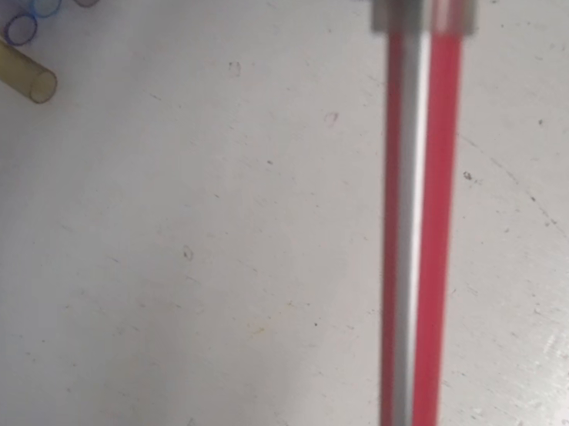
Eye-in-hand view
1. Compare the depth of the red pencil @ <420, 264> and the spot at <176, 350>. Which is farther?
The spot at <176, 350>, by depth.
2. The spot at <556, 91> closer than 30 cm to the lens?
Yep
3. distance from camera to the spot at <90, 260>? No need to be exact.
Somewhere near 17 cm.
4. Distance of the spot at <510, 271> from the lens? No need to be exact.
That's 16 cm.
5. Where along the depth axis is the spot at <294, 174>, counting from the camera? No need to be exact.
17 cm.
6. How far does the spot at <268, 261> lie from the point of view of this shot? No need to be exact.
Roughly 16 cm.
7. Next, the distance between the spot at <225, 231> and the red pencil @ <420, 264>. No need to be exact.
Estimated: 11 cm.
